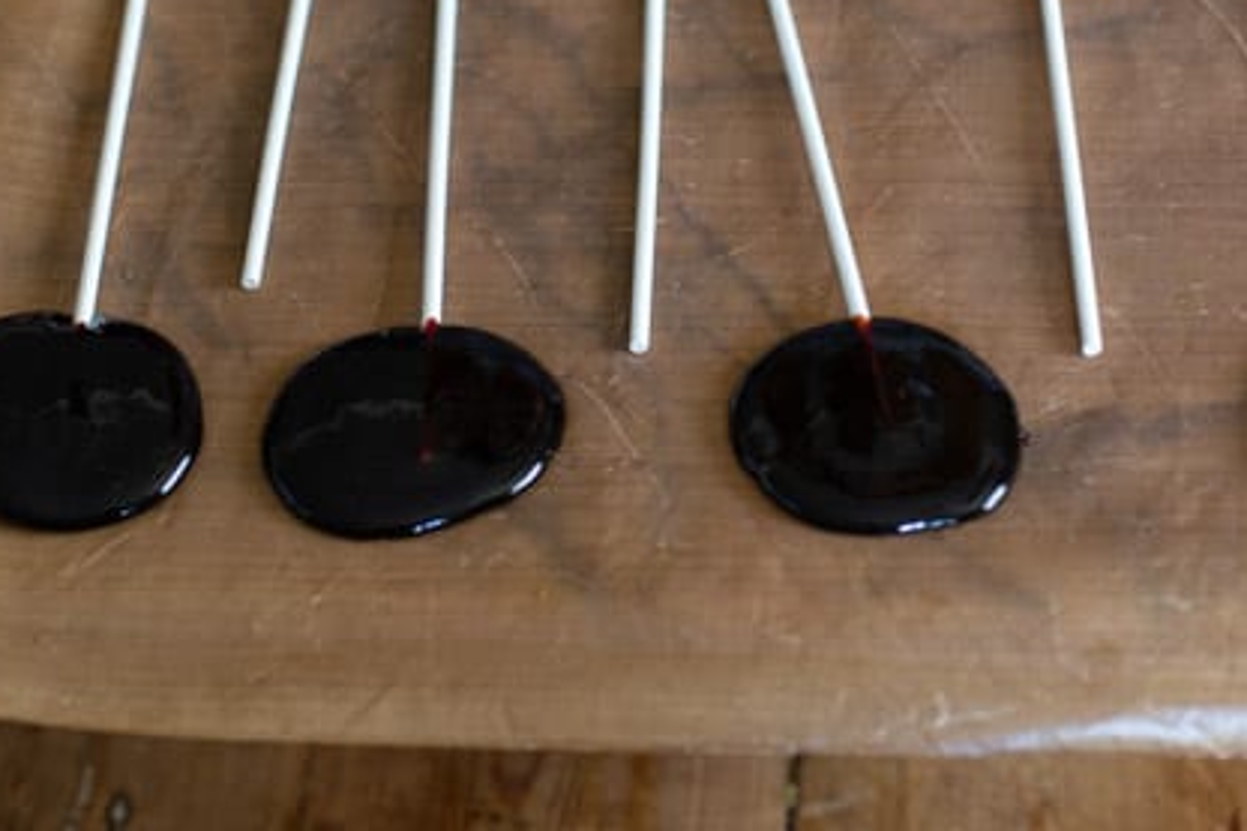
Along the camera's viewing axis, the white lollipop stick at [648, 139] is 77.1 centimeters out.
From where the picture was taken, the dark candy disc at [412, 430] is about 72.8 centimeters away.
